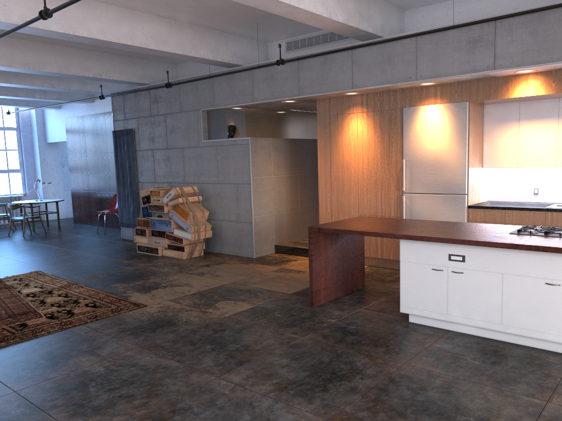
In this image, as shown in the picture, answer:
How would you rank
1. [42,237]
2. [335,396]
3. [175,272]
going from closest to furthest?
[335,396], [175,272], [42,237]

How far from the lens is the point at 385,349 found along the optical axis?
441 cm

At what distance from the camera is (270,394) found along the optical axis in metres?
3.63

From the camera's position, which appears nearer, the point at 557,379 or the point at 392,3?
the point at 557,379

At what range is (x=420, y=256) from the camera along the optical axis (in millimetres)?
4898

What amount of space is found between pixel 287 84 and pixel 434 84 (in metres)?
2.36

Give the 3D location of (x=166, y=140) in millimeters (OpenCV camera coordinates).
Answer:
(-2783, -1664, 9963)

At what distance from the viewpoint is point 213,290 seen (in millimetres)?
6619

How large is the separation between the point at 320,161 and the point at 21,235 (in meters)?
8.78

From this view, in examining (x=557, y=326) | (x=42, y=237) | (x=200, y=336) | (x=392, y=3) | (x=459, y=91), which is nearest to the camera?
(x=557, y=326)

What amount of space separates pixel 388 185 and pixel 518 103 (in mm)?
2099

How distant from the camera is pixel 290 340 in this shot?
15.4ft

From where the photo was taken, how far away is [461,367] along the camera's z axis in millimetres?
4004

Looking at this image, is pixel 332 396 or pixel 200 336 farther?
pixel 200 336

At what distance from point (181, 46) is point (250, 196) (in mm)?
2699

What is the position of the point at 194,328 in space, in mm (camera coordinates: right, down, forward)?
(-1126, 1132, 5111)

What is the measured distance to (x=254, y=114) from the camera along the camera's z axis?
28.8 feet

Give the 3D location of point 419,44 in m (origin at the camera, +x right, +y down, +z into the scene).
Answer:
(1.53, -2.31, 6.33)

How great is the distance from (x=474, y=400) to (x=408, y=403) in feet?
1.55

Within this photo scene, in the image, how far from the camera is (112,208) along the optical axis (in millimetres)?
12792

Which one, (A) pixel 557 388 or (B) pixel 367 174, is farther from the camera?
(B) pixel 367 174

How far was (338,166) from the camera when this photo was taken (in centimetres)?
794

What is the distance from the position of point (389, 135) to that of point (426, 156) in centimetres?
70
